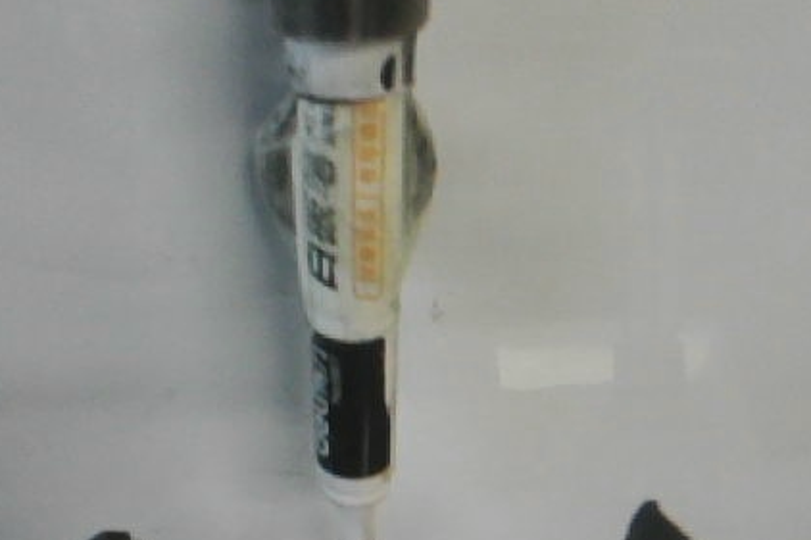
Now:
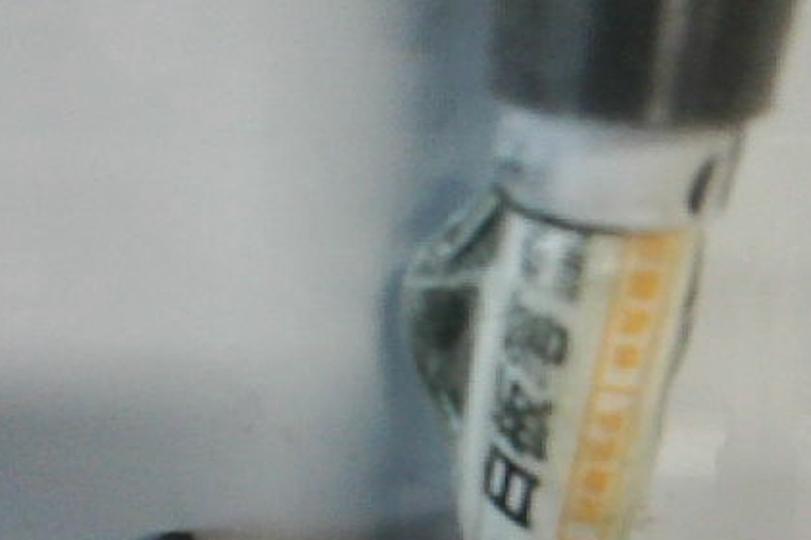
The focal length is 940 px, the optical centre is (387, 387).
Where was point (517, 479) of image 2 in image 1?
[324, 259]
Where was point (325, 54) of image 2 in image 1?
[197, 10]
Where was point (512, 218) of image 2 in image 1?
[299, 101]
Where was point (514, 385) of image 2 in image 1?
[312, 201]
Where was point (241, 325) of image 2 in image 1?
[159, 188]
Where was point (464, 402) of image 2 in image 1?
[294, 223]
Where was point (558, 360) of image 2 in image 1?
[331, 181]
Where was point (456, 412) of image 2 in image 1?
[292, 231]
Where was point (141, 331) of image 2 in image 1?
[94, 194]
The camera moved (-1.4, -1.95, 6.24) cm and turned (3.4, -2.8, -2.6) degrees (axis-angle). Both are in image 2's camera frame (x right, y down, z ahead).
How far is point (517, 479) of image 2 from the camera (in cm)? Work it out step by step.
Same point in image 1: (324, 259)
Lens distortion: small
Corrected for the turn = (324, 259) rotated by (-3.4, 2.8, 2.6) degrees = (375, 314)
Shift in y = 314 - 479 = -165 px
Pixels from centre = 314 - 387 = -73 px
Depth = (focal length · move down - pixels from centre · move ahead) / shift = (940 · (-1.95) - (-73) · 6.24) / (-165) = (-1833 - (-455.52)) / (-165) = -1377.48 / (-165) = 8.3 cm
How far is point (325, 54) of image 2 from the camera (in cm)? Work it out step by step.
Same point in image 1: (197, 10)
Lens distortion: small
Corrected for the turn = (197, 10) rotated by (-3.4, 2.8, 2.6) degrees = (263, 69)
Shift in x = 263 - 325 = -62 px
Pixels from centre = 263 - 387 = -124 px
Depth = (focal length · move right - pixels from centre · move ahead) / shift = (940 · (-1.4) - (-124) · 6.24) / (-62) = (-1316 - (-773.76)) / (-62) = -542.24 / (-62) = 8.7 cm
